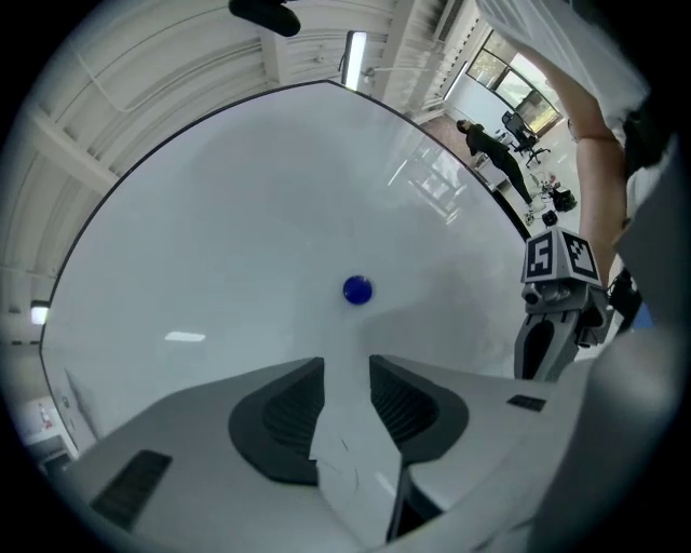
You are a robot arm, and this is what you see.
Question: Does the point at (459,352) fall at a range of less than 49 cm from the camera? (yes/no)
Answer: Yes

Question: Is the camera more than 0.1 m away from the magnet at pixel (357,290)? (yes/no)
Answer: Yes

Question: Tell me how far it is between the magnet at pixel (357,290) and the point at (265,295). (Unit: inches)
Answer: 5 in

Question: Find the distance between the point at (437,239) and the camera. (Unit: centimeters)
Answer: 26 cm

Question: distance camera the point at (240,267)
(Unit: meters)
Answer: 0.19 m

